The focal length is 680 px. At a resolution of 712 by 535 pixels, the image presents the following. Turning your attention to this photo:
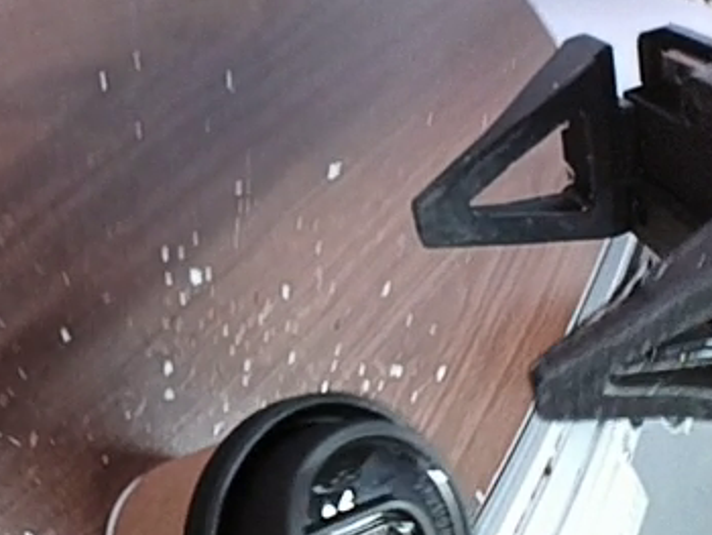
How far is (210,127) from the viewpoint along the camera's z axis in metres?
0.30

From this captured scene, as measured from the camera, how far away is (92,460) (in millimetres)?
217

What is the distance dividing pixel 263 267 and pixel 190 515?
0.525 ft

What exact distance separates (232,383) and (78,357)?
65 millimetres

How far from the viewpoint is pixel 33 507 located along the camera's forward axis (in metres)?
0.20

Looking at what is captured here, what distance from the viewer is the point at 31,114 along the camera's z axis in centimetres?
23.8

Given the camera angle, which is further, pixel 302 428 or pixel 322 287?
pixel 322 287

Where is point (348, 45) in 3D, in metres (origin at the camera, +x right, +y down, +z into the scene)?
(-0.003, -0.129, 0.384)

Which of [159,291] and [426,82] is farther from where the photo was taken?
[426,82]

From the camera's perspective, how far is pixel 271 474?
148 mm

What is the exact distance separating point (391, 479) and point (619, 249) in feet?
1.43

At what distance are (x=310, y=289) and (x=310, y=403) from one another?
5.64 inches

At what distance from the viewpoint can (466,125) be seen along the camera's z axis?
44.2 cm

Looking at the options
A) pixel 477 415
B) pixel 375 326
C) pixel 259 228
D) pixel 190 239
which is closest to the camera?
pixel 190 239

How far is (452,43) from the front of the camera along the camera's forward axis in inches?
18.39

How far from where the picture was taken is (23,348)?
0.21 meters

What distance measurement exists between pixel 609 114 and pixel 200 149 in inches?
6.78

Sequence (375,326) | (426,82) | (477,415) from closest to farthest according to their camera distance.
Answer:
(375,326)
(477,415)
(426,82)

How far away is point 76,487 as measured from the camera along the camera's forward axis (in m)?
0.21

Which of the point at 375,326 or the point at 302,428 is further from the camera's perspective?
the point at 375,326

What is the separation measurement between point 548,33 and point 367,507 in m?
0.55

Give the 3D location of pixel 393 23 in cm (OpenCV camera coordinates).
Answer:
(2.6, -15.8, 42.5)

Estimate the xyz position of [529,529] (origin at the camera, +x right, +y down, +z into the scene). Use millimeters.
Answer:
(101, 149, 364)
